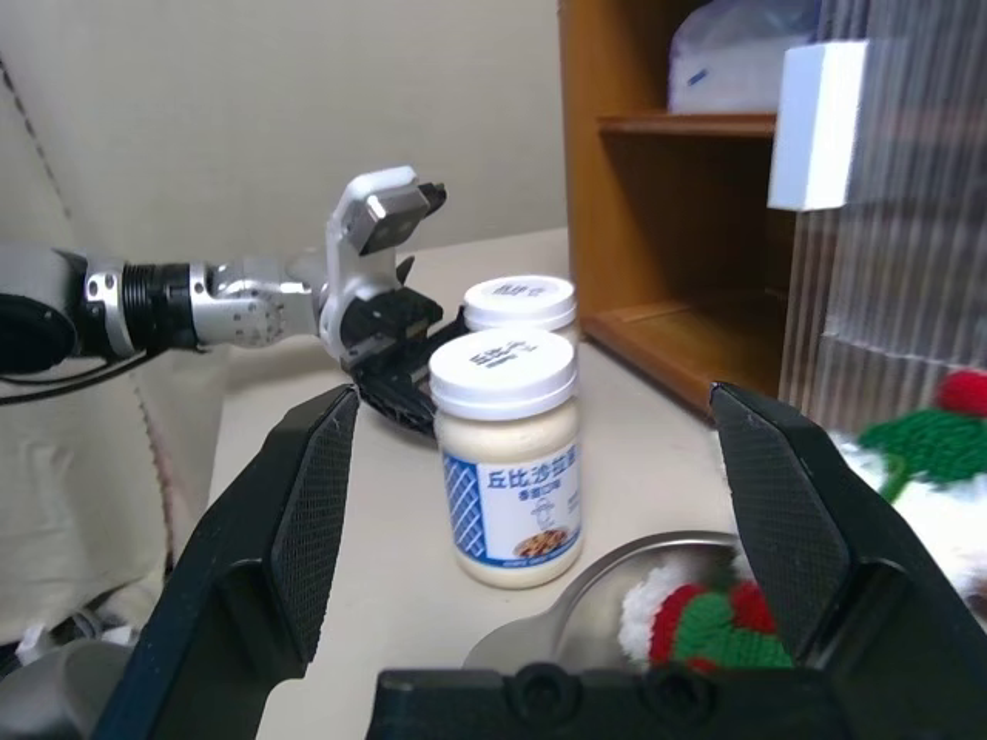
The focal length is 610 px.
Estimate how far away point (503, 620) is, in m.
0.245
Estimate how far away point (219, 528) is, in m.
0.071
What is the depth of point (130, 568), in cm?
112.0
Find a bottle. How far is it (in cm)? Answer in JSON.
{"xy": [501, 381], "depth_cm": 22.4}
